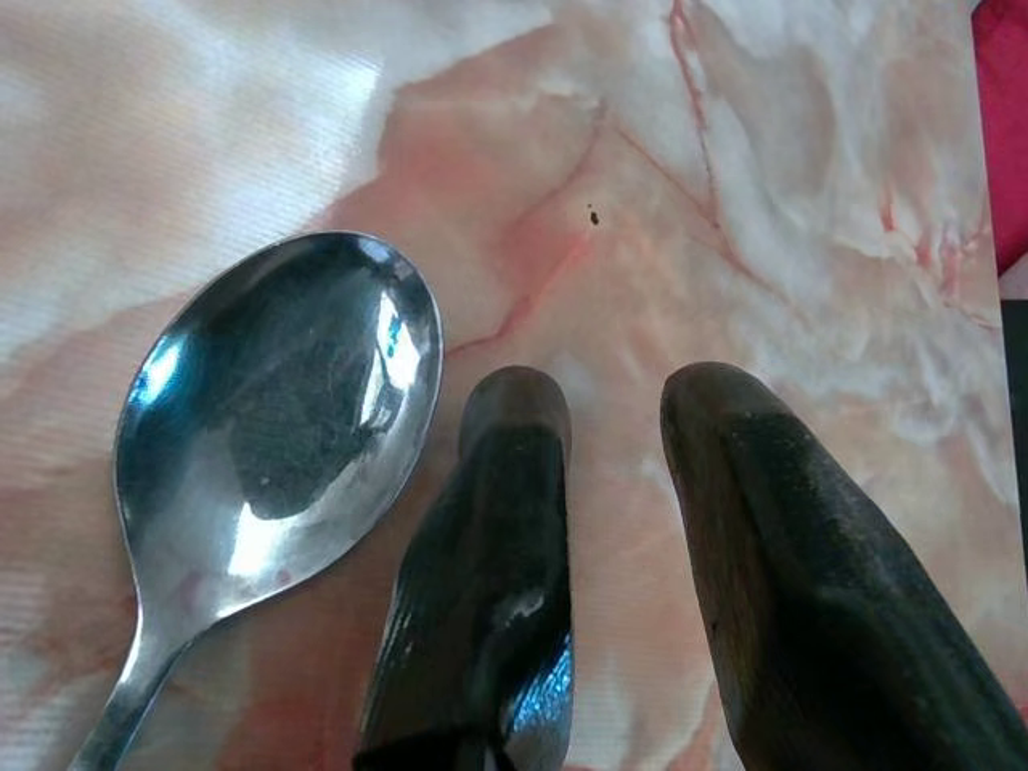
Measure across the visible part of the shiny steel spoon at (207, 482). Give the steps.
Actual size ≈ 3.6 cm
Endpoints: (126, 400), (305, 580)
Size in the image = √((305 - 126)² + (580 - 400)²) = 254 px
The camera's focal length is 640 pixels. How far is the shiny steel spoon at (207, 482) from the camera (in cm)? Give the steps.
Depth = focal length × actual size / size in the image = 640 × 3.6 / 254 = 9.1 cm
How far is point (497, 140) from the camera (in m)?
0.143
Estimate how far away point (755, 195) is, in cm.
19.0
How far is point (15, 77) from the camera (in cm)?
9.6
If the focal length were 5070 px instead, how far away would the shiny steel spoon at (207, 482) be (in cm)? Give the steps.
Depth = focal length × actual size / size in the image = 5070 × 3.6 / 254 = 71.9 cm
